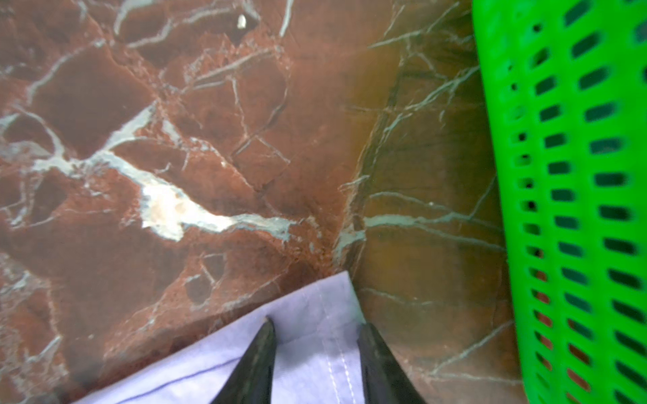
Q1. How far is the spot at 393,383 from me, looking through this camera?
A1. The z-distance from the camera to the spot at 393,383 is 62 mm.

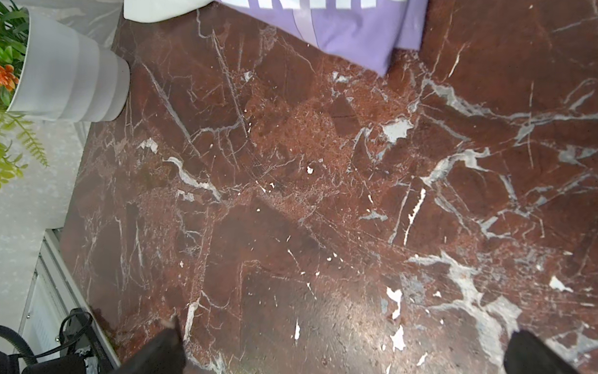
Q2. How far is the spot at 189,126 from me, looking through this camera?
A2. The z-distance from the camera to the spot at 189,126 is 384 mm.

